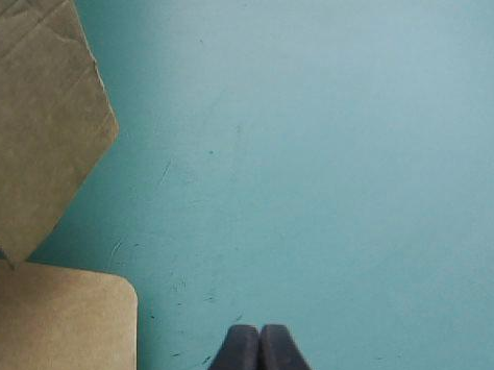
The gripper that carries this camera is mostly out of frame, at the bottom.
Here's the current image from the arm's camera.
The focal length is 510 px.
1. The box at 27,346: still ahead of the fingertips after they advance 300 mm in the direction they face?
No
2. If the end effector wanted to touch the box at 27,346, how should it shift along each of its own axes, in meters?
Move 0.127 m to the left, 0.091 m down and 0.142 m forward.
